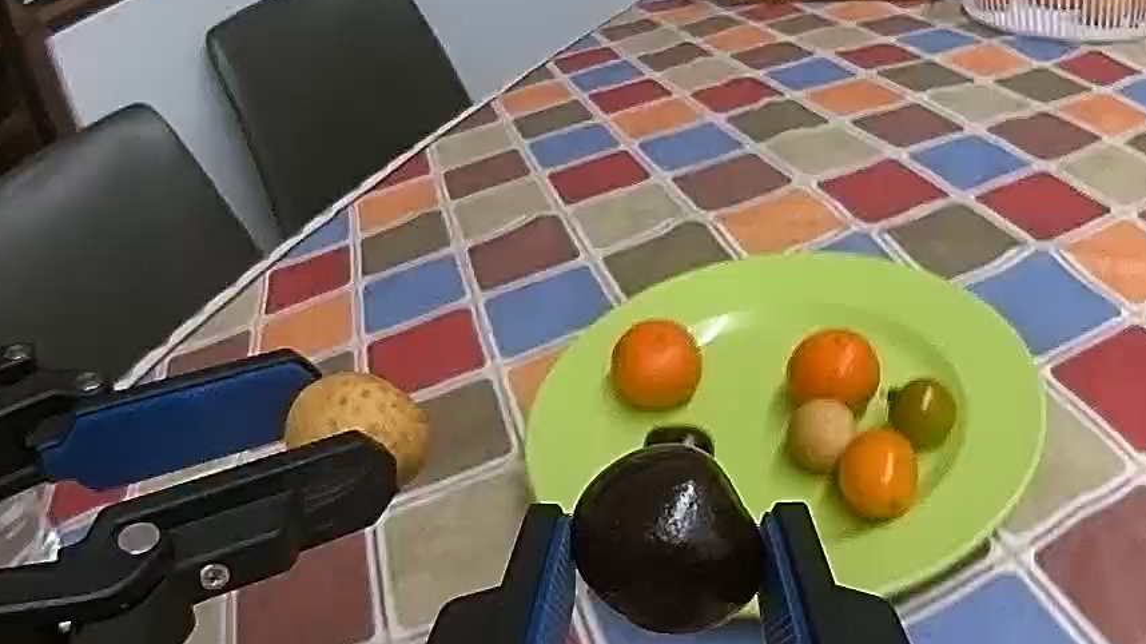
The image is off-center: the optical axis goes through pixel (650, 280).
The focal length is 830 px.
- Tell me the coordinates of the dark avocado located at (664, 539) in the camera's frame of reference, where the axes are x right, y down, z forward, in cm.
= [0.0, 3.2, 11.0]
